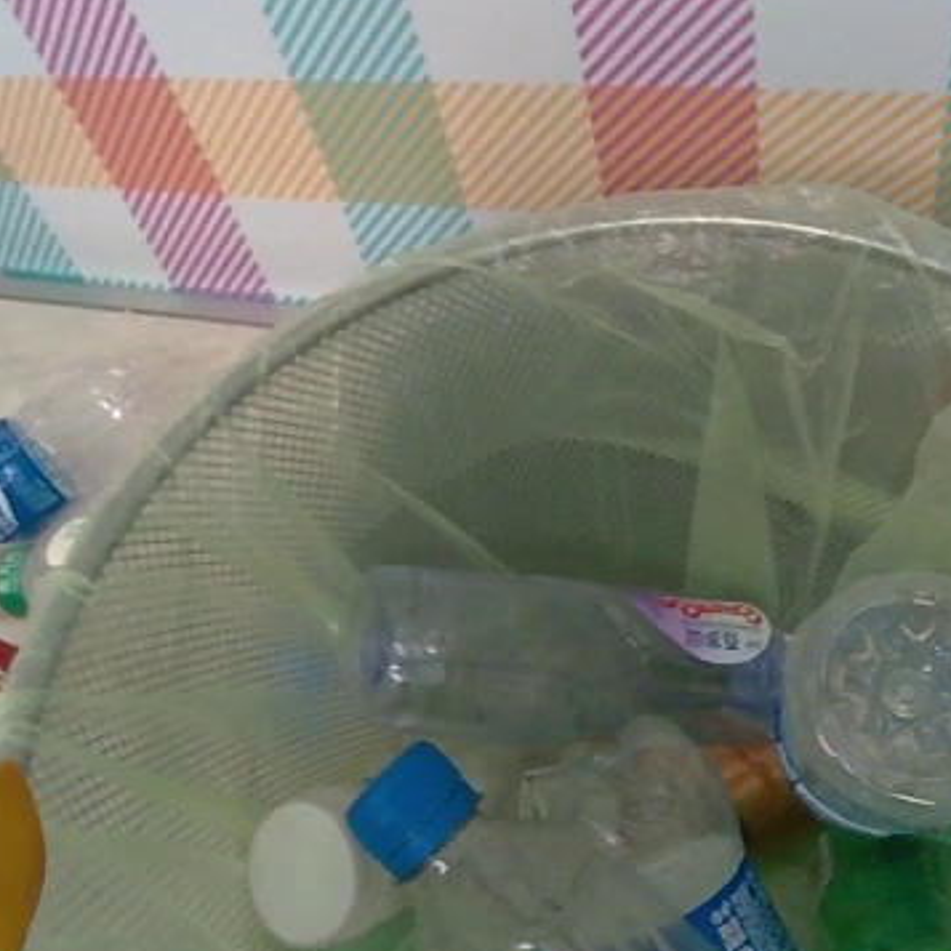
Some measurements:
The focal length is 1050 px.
required jaw opening for the blue cap at (419, 803):
30 mm
the blue cap at (419, 803) depth value:
264 mm
the bottle at (531, 661) depth (from camera):
326 mm
line length the blue cap at (419, 803) to the bottle at (531, 661):
71 mm
